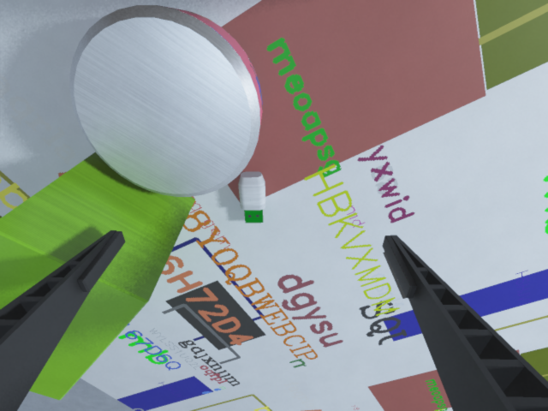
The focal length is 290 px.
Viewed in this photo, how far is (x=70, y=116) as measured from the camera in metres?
0.162

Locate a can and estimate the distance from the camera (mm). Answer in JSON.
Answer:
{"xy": [166, 99], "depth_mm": 124}

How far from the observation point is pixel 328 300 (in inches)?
9.61

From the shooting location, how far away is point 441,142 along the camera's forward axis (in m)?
0.170

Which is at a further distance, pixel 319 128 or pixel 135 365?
pixel 135 365

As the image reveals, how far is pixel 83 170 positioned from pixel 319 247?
0.155 m

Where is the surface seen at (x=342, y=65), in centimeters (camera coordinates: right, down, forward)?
(3.6, -7.2, 14.8)

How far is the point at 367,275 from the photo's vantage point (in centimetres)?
22.8

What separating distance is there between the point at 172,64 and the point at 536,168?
217 mm

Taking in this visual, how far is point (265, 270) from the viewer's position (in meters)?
0.226

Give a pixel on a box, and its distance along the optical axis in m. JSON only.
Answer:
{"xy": [70, 230], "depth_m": 0.118}

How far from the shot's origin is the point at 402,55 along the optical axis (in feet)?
0.478

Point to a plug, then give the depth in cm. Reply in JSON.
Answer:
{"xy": [252, 196], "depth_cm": 17.8}

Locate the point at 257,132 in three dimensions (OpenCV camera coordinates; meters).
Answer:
(-0.008, -0.034, 0.134)

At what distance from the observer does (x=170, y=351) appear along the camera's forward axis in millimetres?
285

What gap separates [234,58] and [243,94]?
0.014 m

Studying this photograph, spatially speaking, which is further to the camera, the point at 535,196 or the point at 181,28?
the point at 535,196

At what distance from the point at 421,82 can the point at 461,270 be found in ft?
0.503

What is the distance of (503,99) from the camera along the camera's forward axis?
15.7 centimetres
